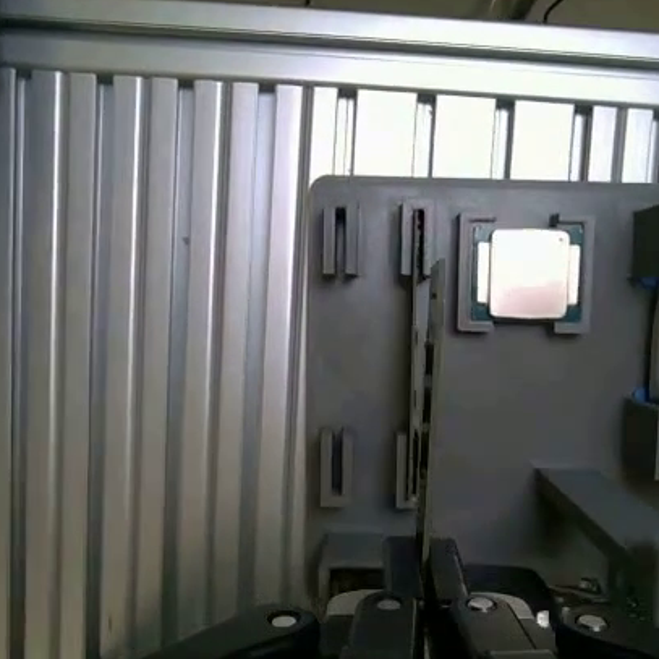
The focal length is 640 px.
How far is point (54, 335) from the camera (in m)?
0.32
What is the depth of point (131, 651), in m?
0.34
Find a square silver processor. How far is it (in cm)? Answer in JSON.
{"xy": [523, 276], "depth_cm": 30.3}
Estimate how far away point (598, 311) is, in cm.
31.8
